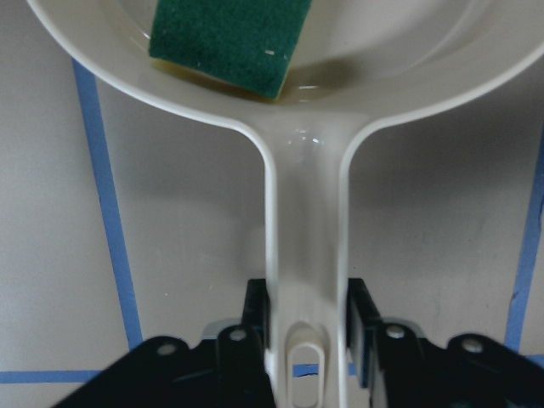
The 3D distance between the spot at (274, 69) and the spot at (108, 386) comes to 134 mm.
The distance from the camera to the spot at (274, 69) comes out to 172 mm.
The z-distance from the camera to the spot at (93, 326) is 244 mm.
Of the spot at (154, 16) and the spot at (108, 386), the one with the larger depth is the spot at (154, 16).
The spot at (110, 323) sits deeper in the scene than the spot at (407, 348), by 142 mm.
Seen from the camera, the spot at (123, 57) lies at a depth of 166 mm.
